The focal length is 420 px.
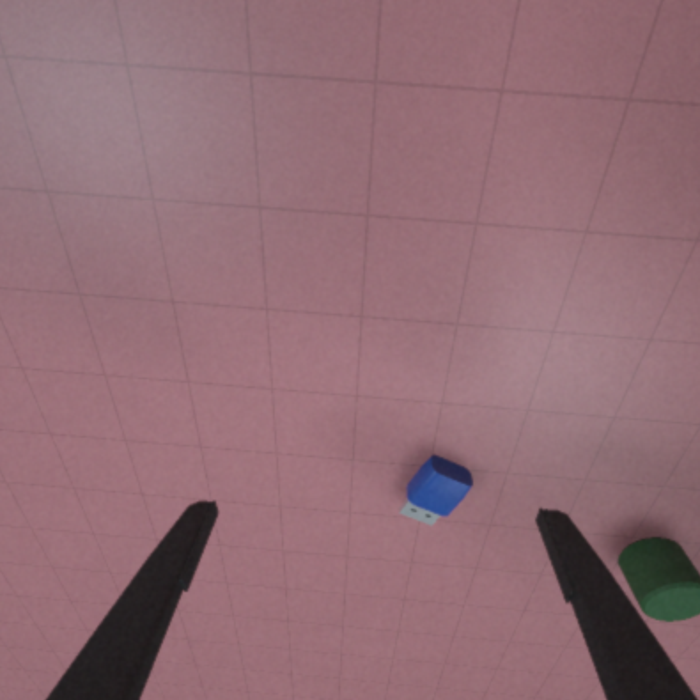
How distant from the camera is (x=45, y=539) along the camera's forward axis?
189mm

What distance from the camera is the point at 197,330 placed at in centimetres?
13.2

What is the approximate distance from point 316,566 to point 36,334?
0.140 m

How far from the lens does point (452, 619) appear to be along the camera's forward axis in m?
0.193

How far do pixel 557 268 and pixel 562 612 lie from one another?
0.167 meters

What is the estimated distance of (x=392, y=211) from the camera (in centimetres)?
11.1

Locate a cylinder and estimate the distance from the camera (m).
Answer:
[663,580], 0.141 m

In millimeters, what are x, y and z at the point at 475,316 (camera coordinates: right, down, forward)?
(37, -9, 122)

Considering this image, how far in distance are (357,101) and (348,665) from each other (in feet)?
0.865

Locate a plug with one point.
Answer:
[436, 490]

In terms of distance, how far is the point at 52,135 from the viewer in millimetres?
111

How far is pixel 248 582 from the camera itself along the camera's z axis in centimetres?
19.2

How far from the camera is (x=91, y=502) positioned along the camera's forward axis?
0.573 ft

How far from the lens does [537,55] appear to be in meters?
0.094

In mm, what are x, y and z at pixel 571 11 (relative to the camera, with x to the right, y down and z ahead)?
(46, -69, 90)
